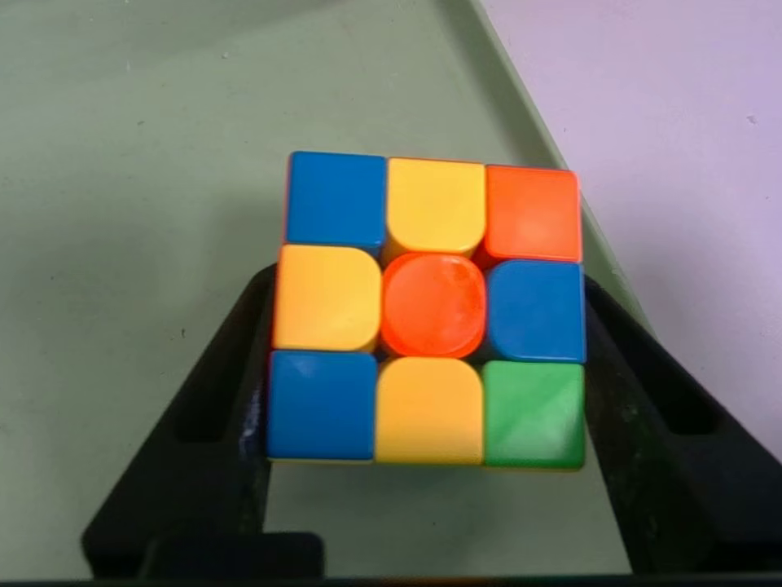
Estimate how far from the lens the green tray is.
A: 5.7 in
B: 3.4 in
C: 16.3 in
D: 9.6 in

A

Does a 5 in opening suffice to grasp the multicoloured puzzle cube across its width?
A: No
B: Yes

B

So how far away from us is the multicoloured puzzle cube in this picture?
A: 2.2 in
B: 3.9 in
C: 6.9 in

B

